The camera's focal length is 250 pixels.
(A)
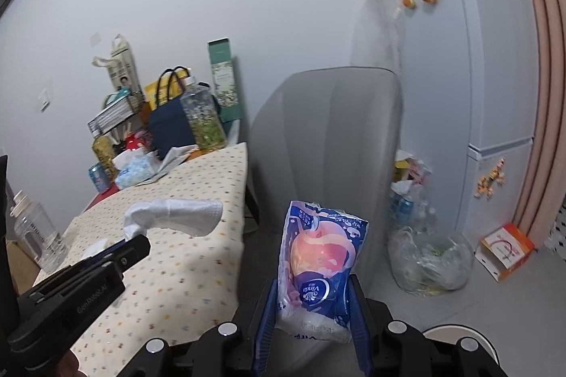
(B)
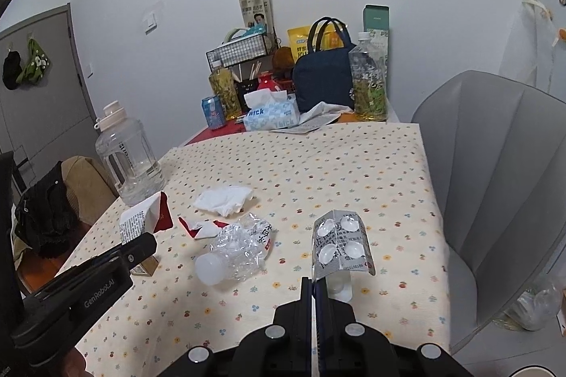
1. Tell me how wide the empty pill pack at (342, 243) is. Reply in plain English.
I'd say 3.0 centimeters.
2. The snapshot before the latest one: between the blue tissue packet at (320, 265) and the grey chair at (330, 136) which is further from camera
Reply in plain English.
Farther: the grey chair
